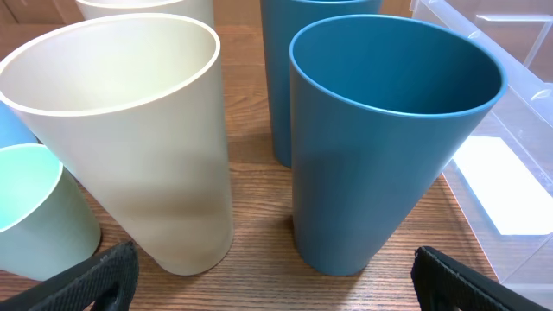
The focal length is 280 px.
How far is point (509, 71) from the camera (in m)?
0.179
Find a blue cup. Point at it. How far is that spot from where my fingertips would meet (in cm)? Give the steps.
Where the fingertips would meet: at (275, 255), depth: about 9.5 cm
Blue cup: at (398, 85), depth: about 16.8 cm
Forward = object depth - fingertip depth = 16.8 - 9.5 = 7.3 cm
Right of the fingertips: about 7.3 cm
Down from the fingertips: about -7.7 cm
Total distance = sqrt(forward^2 + right^2 + down^2) = sqrt(7.3^2 + 7.3^2 + (-7.7)^2) = 12.9 cm
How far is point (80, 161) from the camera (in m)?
0.112
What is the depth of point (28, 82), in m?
0.123
